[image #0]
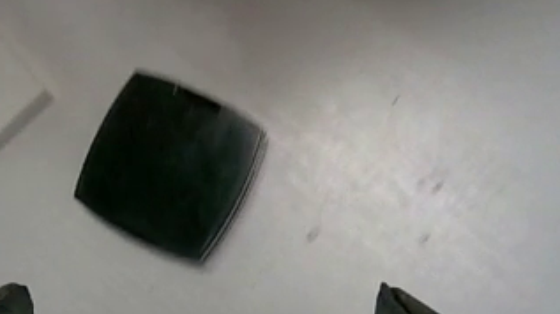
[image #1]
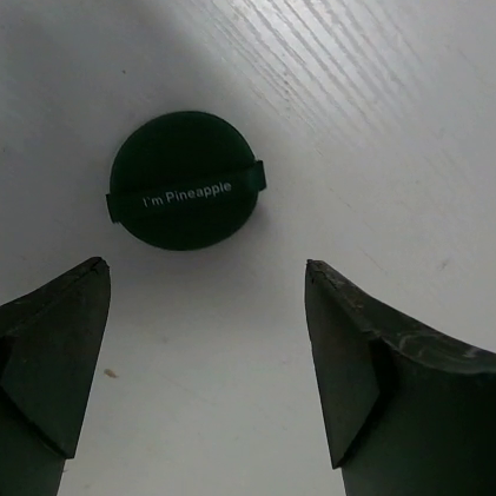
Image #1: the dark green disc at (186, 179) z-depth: 15 cm
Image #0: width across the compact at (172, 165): 7 cm
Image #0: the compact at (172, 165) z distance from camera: 29 cm
